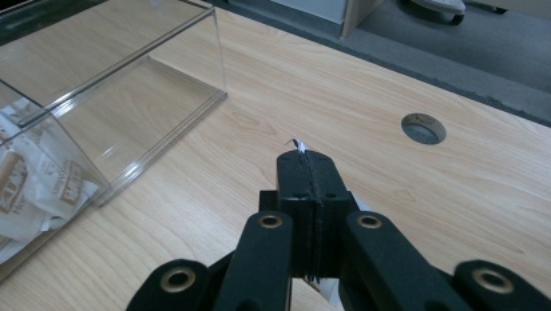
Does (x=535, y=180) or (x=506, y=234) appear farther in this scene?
(x=535, y=180)

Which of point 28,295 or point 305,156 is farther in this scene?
point 28,295

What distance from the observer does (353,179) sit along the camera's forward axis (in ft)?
0.944

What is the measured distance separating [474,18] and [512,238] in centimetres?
193.0

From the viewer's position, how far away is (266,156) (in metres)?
0.304

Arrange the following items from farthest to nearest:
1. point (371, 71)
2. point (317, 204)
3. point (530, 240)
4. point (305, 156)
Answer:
1. point (371, 71)
2. point (530, 240)
3. point (305, 156)
4. point (317, 204)

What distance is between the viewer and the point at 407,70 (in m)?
1.382

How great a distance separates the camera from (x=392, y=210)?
26.8 cm

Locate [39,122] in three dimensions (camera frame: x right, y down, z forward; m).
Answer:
(-0.154, -0.022, 0.189)

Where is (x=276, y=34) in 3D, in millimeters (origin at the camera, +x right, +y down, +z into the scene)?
(1, -189, 450)

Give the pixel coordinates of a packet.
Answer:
(298, 144)

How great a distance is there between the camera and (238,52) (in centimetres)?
41.9

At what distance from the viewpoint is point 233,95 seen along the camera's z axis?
363 millimetres

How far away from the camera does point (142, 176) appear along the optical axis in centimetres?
28.9

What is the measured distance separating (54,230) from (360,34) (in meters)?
1.643

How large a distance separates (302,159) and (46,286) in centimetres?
24.1

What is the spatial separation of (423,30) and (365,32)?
12.97 inches

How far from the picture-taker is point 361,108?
1.147 ft
